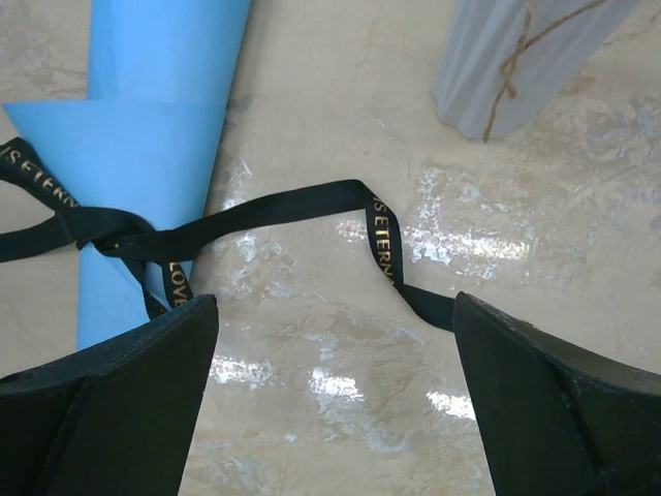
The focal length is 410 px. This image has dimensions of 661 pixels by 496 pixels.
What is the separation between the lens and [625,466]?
63mm

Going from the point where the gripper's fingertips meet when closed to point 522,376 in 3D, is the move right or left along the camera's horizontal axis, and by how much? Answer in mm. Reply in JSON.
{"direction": "right", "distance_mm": 44}

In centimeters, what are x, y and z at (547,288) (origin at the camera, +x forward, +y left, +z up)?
(30.3, -15.7, -2.6)

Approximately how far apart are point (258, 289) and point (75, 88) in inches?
9.32

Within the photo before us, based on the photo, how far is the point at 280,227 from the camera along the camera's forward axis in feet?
1.058

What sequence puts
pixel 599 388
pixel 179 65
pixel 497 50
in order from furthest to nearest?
pixel 179 65 → pixel 497 50 → pixel 599 388

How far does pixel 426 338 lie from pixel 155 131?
0.820ft

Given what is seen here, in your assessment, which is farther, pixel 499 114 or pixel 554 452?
pixel 499 114

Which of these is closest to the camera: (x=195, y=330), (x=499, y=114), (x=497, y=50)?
(x=195, y=330)

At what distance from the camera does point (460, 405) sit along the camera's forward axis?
0.992 feet

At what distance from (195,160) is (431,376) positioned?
0.238 meters

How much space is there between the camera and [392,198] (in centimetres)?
31.7

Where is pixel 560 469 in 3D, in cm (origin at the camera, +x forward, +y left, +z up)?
(7.9, -4.3, -4.2)

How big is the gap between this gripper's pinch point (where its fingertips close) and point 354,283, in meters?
0.166

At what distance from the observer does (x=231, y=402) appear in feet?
1.038

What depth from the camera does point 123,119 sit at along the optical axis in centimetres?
28.3

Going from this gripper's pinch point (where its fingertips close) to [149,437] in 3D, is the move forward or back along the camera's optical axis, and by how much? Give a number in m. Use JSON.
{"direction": "back", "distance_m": 0.054}

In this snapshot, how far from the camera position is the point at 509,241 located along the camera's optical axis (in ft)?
1.009

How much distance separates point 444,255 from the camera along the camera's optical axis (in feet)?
1.019

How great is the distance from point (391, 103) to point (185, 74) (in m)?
0.158

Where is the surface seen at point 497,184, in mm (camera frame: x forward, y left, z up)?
(311, -122, 54)

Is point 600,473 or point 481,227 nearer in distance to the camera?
point 600,473

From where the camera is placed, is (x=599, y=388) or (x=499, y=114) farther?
(x=499, y=114)

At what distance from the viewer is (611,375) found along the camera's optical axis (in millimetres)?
74

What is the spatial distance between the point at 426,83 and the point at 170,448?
0.306 metres

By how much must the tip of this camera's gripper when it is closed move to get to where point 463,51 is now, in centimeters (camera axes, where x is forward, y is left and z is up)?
(7.8, -7.1, 13.2)

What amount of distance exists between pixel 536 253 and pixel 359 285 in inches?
5.34
